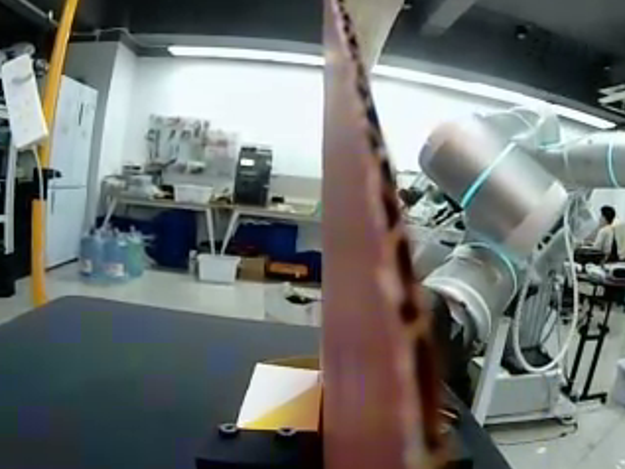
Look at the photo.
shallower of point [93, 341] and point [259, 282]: point [93, 341]
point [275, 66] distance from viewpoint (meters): 4.62
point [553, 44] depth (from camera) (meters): 4.29
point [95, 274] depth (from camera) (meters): 3.45
